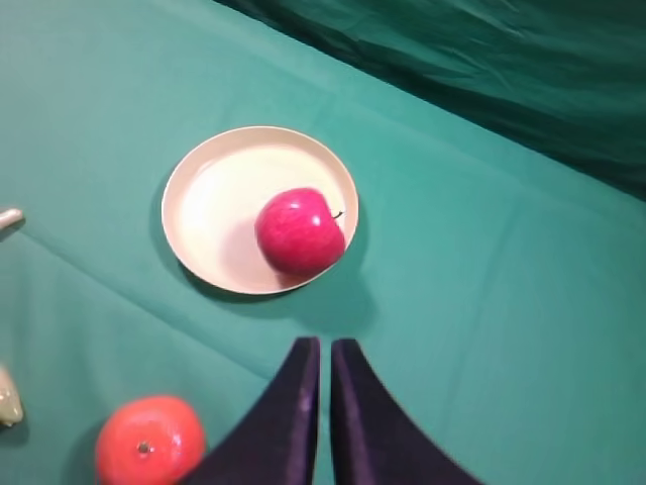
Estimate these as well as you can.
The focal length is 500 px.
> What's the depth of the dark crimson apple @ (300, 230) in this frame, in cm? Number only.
40.3
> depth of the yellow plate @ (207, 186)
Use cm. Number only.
49.5
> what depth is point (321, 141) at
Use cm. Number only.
53.5
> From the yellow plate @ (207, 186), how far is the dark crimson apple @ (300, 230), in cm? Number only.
14.1
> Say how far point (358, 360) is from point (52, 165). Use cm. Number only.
49.3
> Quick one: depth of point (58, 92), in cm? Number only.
54.3
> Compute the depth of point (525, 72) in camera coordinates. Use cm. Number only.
52.1
